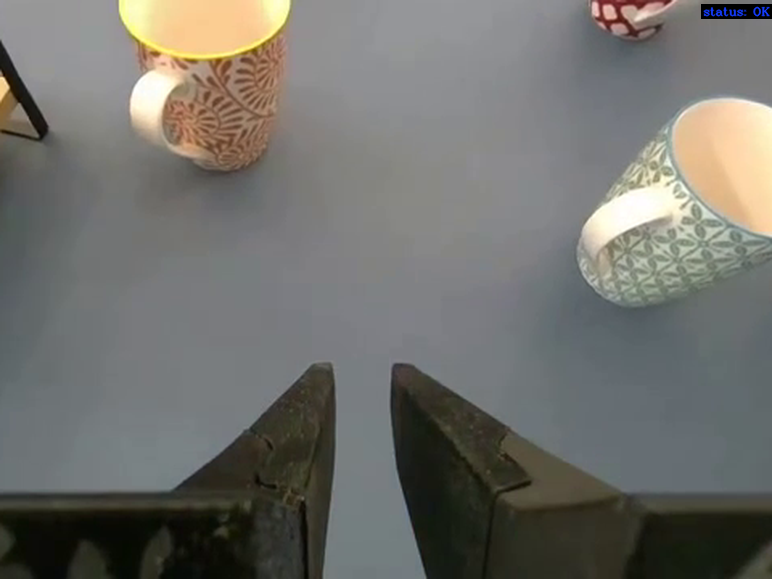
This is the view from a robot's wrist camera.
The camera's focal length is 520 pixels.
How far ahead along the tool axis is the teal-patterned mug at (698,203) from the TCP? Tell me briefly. 142 millimetres or so.
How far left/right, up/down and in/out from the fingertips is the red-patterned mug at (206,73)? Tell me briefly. 65 millimetres to the left, 71 millimetres up and 184 millimetres forward from the fingertips.
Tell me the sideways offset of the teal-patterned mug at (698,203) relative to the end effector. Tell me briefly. About 165 millimetres to the right.
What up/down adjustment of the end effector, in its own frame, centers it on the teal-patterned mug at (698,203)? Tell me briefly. Move 14 millimetres up.
